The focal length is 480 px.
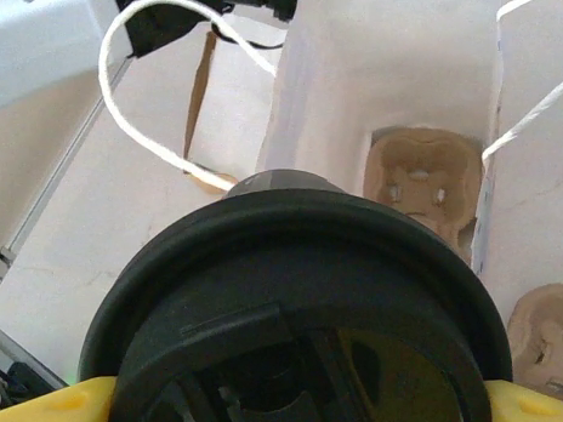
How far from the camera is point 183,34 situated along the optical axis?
1.094ft

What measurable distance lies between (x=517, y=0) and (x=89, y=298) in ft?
2.052

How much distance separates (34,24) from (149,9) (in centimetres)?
6.8

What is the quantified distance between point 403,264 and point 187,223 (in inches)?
1.56

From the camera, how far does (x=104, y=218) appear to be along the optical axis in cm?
65.5

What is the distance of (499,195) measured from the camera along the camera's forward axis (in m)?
0.468

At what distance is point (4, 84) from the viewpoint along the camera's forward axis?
28.6cm

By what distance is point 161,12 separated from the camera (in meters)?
0.312

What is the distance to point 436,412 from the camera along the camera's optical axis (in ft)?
0.254

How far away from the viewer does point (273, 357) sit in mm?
75

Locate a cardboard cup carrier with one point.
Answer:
[426,181]

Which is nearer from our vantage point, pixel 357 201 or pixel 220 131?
pixel 357 201

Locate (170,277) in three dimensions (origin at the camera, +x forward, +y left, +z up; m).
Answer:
(0.087, 0.020, -0.012)

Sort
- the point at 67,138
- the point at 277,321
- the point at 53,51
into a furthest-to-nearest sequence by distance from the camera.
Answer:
the point at 67,138 > the point at 53,51 > the point at 277,321

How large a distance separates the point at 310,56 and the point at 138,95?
0.477 metres

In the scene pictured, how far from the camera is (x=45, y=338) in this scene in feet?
2.030

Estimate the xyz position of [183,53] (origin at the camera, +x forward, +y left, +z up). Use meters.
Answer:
(0.715, 0.143, 0.230)

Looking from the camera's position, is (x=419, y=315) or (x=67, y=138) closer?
(x=419, y=315)
